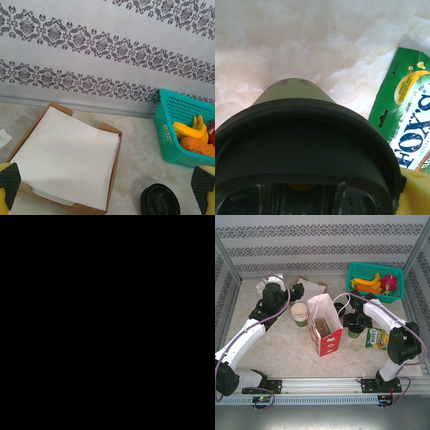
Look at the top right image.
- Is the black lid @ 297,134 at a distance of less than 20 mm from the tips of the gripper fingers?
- No.
